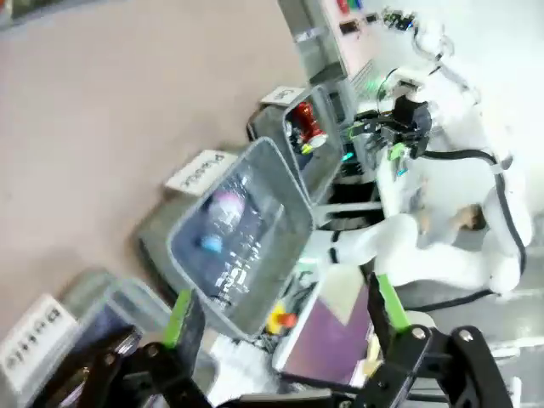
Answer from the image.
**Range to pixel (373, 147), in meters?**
1.863 meters

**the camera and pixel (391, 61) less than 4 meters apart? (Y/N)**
Y

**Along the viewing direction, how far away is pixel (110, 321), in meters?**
0.349 meters

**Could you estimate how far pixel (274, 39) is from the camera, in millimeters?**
733 millimeters

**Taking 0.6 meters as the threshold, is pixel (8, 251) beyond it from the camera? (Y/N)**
N

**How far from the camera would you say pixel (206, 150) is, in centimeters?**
50.9 centimeters

